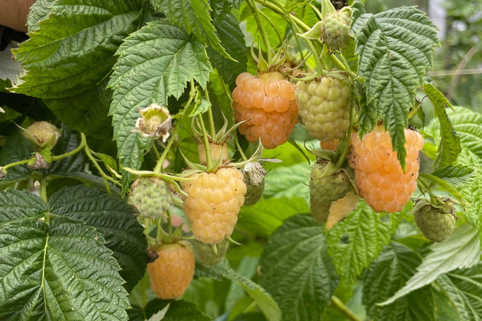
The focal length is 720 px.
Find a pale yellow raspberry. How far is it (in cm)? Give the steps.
Position in the image: (214, 203)
Edge pixels: (203, 242), (223, 166)
Size in the image = √((223 − 203)² + (242 − 166)²) = 79 px
True size ≈ 2.4 cm
Depth = focal length × true size ÷ size in the image = 720 × 2.4 ÷ 79 = 21.9 cm
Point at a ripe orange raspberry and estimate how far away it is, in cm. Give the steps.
Position in the image: (385, 169)
Edge pixels: (380, 128), (390, 212)
Size in the image = √((390 − 380)² + (212 − 128)²) = 85 px
True size ≈ 2.5 cm
Depth = focal length × true size ÷ size in the image = 720 × 2.5 ÷ 85 = 21.2 cm
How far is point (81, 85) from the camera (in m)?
0.23
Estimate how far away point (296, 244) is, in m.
0.34
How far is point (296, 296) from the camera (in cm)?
32.9
